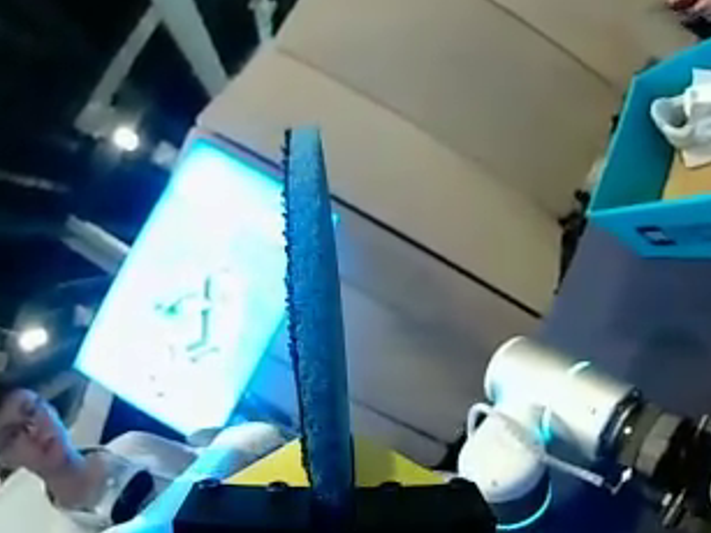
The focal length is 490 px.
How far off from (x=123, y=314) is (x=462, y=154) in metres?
1.72

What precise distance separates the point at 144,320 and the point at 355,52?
5.186ft

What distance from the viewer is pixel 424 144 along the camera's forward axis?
227.9 cm

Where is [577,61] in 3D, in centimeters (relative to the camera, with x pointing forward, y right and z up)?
(227.2, 120.7, 109.1)

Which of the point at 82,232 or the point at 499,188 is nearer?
the point at 499,188

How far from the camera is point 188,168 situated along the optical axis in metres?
1.77

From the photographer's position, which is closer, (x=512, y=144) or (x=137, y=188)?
(x=512, y=144)

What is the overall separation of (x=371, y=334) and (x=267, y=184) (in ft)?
2.58

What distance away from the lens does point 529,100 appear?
2313 millimetres

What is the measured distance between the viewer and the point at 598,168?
7.899ft

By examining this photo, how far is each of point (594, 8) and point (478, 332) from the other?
72.15 inches

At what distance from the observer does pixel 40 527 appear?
2116mm

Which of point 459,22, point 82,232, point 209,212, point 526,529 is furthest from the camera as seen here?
point 82,232

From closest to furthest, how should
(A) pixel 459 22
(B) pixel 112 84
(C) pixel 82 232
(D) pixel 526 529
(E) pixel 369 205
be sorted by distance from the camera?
(D) pixel 526 529 < (E) pixel 369 205 < (A) pixel 459 22 < (B) pixel 112 84 < (C) pixel 82 232

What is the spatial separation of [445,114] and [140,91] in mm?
4714

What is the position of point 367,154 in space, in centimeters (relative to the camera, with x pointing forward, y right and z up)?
(211.2, 5.3, 49.4)

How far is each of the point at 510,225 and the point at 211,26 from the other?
521.8 centimetres

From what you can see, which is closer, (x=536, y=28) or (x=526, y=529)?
(x=526, y=529)

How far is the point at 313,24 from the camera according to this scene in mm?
2211

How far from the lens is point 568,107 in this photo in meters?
2.33

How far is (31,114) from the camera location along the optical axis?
4.39 meters

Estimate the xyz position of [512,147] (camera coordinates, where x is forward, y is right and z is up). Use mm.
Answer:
(2353, 807, 603)

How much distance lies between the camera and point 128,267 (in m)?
1.71
